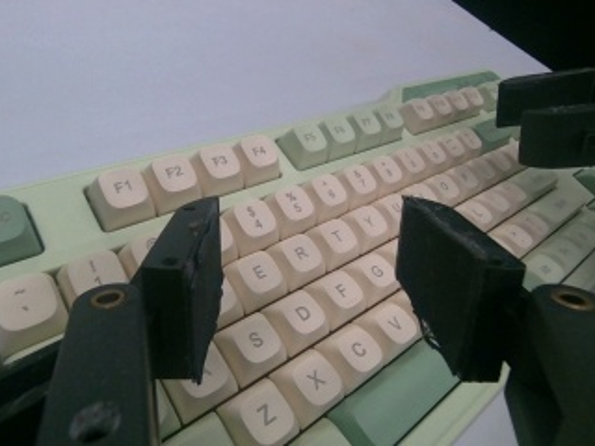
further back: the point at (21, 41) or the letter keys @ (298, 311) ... point at (21, 41)
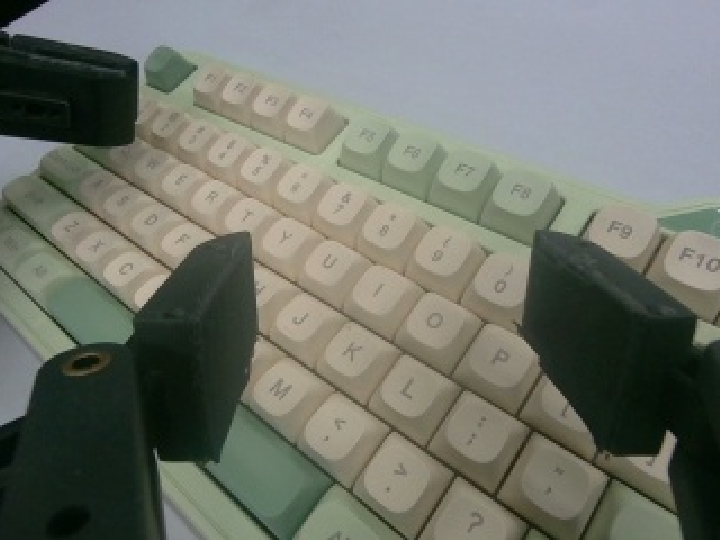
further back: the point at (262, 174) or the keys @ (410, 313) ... point at (262, 174)
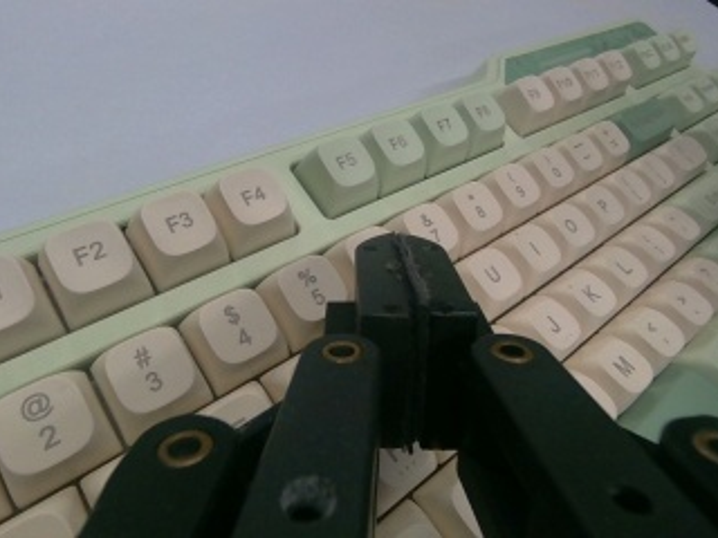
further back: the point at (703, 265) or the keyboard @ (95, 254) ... point at (703, 265)
